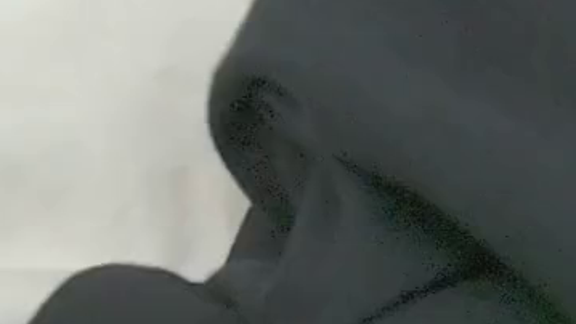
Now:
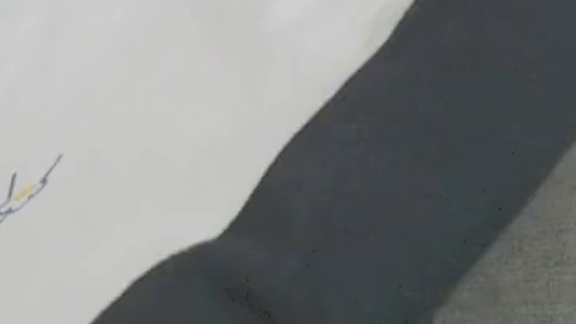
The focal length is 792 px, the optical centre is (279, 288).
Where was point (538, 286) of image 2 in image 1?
out of view
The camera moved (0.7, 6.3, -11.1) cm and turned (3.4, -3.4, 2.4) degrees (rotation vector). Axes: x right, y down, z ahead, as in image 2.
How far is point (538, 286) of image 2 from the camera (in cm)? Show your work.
Same point in image 1: out of view, so can't triangulate
Estimated depth ≈ 19.0 cm
